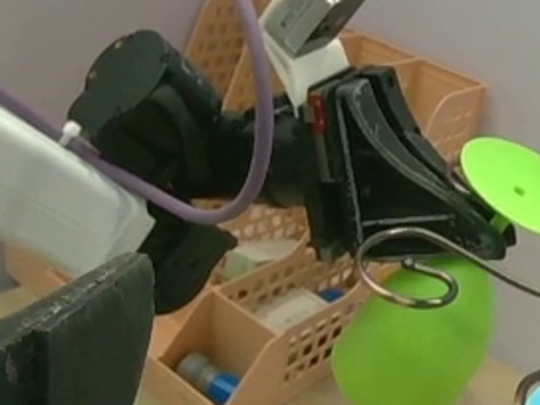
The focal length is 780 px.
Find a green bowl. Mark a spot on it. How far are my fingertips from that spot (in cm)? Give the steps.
Where the fingertips would meet: pixel (382, 268), depth ≈ 15.0 cm
Green bowl: pixel (415, 328), depth ≈ 43.5 cm
Forward = object depth - fingertip depth = 43.5 - 15.0 = 28.5 cm
Right of the fingertips ≈ 1.6 cm
Down from the fingertips ≈ 6.4 cm
Distance = sqrt(forward^2 + right^2 + down^2) = sqrt(28.5^2 + 1.6^2 + 6.4^2) = 29.3 cm
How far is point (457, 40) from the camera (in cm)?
79.7
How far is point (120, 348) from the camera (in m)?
0.132
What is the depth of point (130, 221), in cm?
41.5
